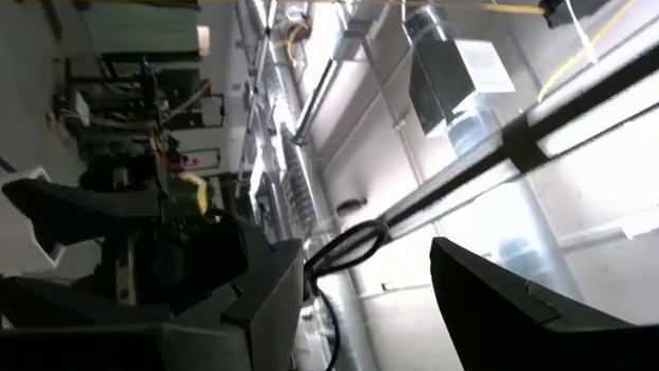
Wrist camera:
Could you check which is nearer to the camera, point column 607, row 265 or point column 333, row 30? point column 607, row 265
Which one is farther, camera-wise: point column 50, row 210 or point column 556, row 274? point column 556, row 274
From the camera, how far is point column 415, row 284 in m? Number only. 3.42
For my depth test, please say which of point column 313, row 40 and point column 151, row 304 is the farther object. point column 313, row 40
